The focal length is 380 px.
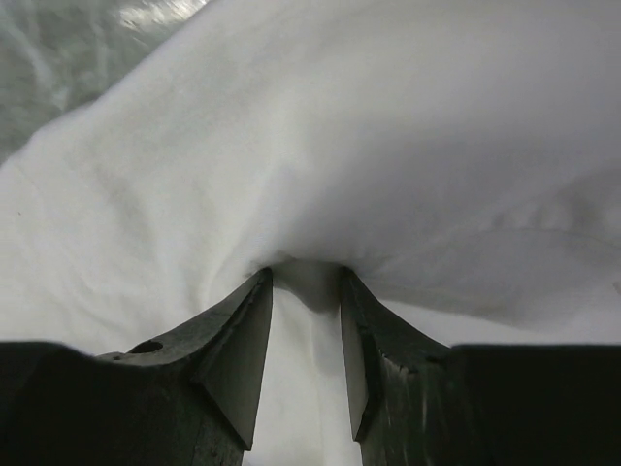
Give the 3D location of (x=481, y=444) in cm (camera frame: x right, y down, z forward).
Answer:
(1.3, 1.7, 3.0)

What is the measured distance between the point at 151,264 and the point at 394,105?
0.395 ft

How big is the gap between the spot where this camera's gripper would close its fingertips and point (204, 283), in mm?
47

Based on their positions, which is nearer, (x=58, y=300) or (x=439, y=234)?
(x=439, y=234)

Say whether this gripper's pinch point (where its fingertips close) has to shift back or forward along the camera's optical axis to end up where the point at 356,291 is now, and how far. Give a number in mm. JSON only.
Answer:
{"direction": "back", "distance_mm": 33}

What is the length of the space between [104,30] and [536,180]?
146 mm

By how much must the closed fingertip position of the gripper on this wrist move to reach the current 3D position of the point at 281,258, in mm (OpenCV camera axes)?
(-9, -8, -2)

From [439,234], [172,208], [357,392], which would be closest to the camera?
[357,392]

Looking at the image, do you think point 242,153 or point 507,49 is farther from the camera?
point 242,153

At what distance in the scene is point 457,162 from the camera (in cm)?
12.1

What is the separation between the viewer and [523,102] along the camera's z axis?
0.110 metres

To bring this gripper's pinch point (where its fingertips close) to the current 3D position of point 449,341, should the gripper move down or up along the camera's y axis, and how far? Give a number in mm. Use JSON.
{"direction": "down", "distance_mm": 26}

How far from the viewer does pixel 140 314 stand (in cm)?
17.8

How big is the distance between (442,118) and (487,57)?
0.020m

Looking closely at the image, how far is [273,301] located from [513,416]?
5.40 inches

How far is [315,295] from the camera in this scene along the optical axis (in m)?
0.156

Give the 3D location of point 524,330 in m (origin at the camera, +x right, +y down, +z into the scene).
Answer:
(0.080, 0.038, 0.147)

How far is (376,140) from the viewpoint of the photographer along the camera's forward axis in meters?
0.122

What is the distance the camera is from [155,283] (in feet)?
0.556

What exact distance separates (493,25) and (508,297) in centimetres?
9.1

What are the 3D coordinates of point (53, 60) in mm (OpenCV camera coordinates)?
(-91, -59, 130)

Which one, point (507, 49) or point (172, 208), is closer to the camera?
point (507, 49)

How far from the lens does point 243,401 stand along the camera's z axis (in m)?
0.100

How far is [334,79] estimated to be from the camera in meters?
0.117

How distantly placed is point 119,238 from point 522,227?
161mm

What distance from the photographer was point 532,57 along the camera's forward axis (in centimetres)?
10.4

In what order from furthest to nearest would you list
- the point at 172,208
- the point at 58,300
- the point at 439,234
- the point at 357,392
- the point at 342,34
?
the point at 58,300 → the point at 172,208 → the point at 439,234 → the point at 342,34 → the point at 357,392
